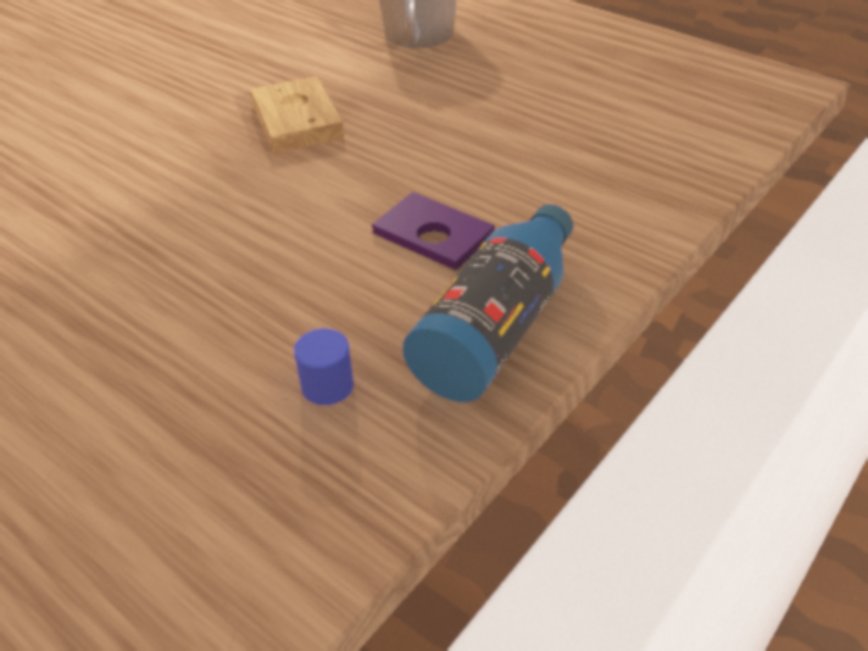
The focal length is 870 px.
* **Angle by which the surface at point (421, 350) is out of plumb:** 0 degrees
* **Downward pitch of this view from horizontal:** 44 degrees
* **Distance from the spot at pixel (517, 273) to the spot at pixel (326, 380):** 13.7 cm
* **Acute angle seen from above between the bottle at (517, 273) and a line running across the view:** 60 degrees
